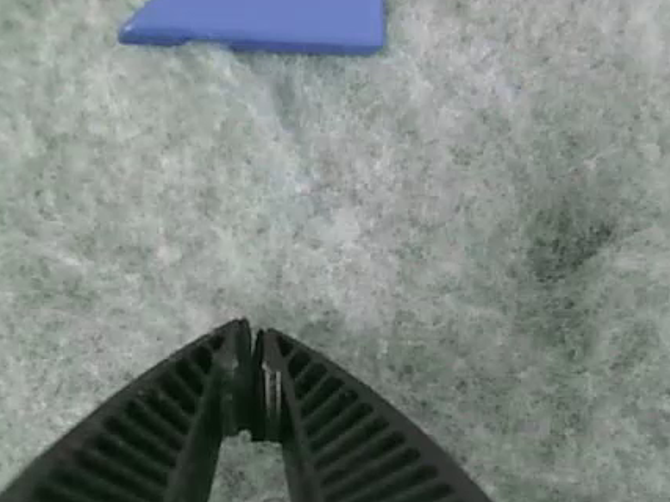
Q: For this image, determine the depth of point (529, 350).
A: around 14.6 cm
Q: how far is point (386, 43) from point (234, 243) in real life
A: around 5.1 cm
Q: 6.4 cm: is point (386, 43) farther than that from the camera? (Y/N)
A: Y
Q: Which of point (590, 466) and point (261, 22) is the camera farther from?
A: point (590, 466)
Q: Identify the one closer to the camera: point (560, 112) or point (287, 24).
A: point (287, 24)
Q: Tell me how far into the scene point (234, 243) sits, measured from the camera.
A: around 13.4 cm
Q: Please compute the straight-line distance between point (590, 466) and point (560, 112).
A: around 7.3 cm
